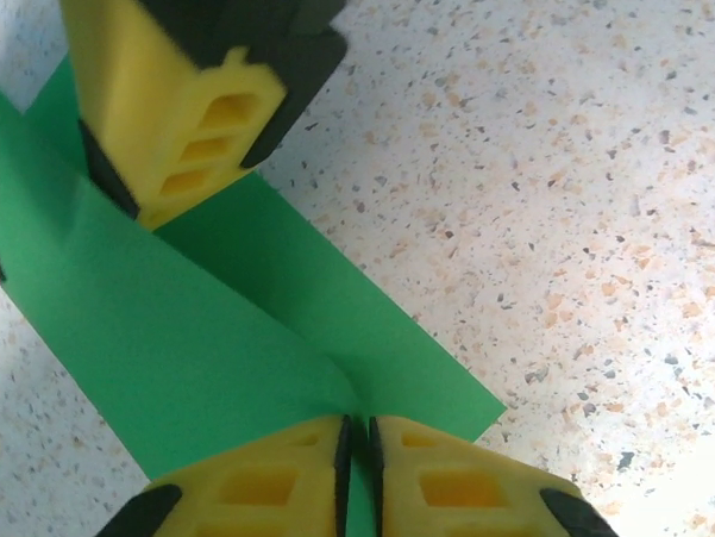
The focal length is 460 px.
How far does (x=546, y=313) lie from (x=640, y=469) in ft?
0.144

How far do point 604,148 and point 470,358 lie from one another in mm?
66

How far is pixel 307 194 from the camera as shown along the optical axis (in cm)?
14.3

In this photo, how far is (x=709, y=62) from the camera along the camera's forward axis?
0.382 ft

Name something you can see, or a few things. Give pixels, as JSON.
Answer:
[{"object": "paper", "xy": [212, 329]}]

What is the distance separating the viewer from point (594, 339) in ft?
0.391

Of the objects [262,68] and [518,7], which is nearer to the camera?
[262,68]

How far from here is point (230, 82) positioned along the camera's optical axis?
0.067 metres

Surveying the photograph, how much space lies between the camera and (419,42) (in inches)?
5.38

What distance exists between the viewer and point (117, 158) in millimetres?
90

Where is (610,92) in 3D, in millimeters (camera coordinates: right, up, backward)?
(67, 47, -122)

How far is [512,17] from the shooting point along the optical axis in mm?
130

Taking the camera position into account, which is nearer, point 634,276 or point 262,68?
point 262,68

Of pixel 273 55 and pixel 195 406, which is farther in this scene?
pixel 195 406

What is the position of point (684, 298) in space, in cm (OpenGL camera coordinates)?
(8.1, -0.7, -11.4)

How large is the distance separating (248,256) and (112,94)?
71mm

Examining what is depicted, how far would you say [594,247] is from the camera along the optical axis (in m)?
0.121

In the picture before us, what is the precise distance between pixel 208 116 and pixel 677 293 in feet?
0.379
